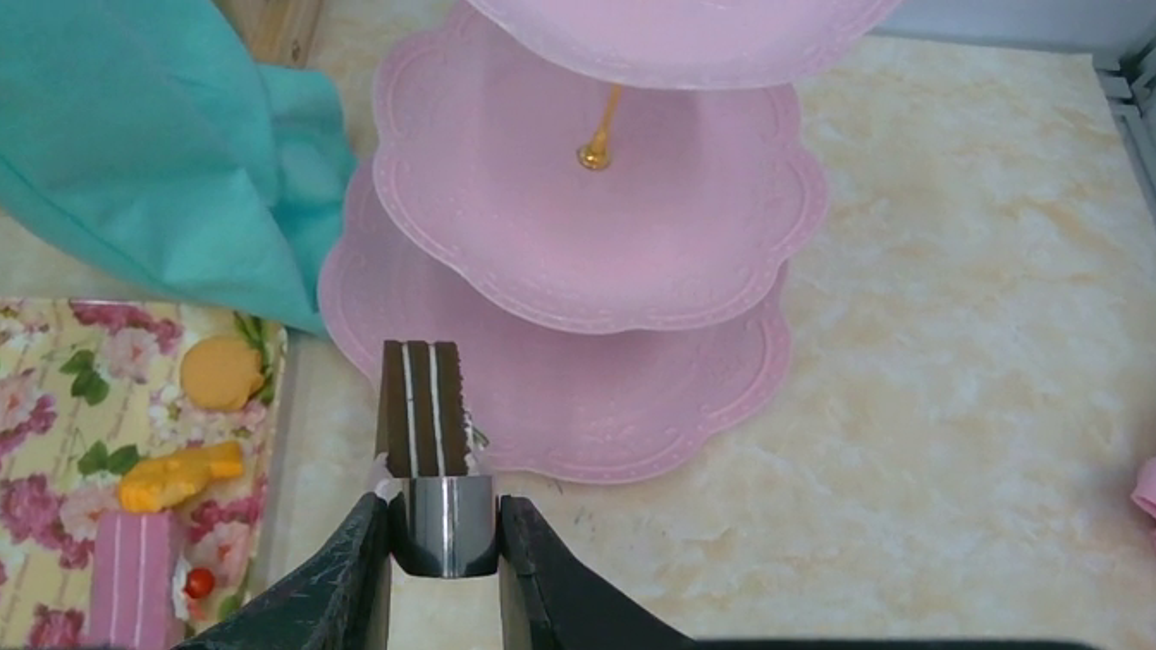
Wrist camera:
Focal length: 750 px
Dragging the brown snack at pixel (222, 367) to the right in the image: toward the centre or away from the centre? toward the centre
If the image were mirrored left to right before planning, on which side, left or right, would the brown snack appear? right
